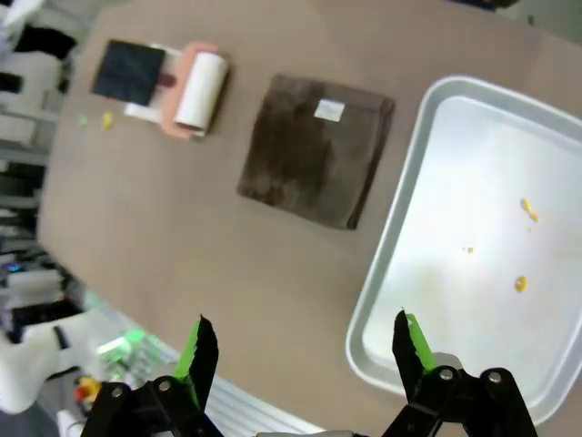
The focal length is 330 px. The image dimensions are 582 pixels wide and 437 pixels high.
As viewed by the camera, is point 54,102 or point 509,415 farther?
point 54,102

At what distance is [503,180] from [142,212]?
517mm

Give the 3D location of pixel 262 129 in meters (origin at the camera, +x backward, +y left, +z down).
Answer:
(-0.416, 0.037, -0.123)

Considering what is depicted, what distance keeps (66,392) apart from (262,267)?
2.669 feet

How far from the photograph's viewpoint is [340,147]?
1.237 ft

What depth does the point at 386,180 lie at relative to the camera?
368 mm

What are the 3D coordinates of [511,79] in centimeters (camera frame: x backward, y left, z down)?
(-30.6, -26.2, -17.3)

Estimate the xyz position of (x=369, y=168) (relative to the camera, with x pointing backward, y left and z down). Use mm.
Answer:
(-367, -89, -64)

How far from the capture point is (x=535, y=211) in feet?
0.99

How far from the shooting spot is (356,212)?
0.38m

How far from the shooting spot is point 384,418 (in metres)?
0.36

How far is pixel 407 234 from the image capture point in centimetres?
35.5

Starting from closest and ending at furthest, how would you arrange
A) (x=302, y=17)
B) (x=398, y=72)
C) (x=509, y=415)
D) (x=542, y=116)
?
(x=509, y=415) → (x=542, y=116) → (x=398, y=72) → (x=302, y=17)

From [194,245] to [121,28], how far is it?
19.98 inches

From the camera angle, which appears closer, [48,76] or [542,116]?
[542,116]

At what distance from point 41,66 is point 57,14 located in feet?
5.02

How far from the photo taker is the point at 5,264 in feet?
5.04

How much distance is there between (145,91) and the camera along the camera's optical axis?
1.261ft

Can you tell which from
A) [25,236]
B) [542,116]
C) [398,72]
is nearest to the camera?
[542,116]

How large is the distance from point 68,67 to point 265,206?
2.33 meters

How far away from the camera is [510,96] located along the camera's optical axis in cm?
28.9

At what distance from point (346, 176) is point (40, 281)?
2.24 meters
